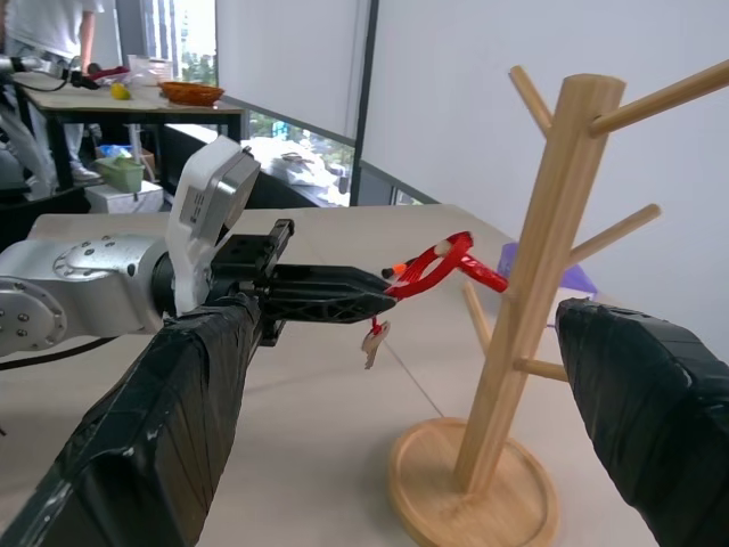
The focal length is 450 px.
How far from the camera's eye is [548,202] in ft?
0.72

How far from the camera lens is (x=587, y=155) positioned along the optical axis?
20.9cm

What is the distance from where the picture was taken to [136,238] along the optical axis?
0.27 m

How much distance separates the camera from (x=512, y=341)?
25.1 cm

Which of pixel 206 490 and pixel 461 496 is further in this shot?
pixel 461 496

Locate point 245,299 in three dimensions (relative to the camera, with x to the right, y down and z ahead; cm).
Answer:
(-2.6, 0.6, 10.4)

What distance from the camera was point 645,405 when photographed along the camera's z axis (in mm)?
70

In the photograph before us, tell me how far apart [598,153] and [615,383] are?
6.64 inches

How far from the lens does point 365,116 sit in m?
1.30

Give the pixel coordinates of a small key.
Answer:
[375,345]

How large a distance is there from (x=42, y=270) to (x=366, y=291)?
7.39 inches

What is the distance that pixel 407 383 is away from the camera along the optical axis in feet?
1.44

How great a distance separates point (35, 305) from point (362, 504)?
0.25 metres

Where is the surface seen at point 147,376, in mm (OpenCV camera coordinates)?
(-31, 15, 65)

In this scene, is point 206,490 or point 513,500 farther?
point 513,500

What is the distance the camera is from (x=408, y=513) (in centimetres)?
29.6

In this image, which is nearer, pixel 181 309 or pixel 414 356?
pixel 181 309

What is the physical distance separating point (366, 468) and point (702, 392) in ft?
1.05
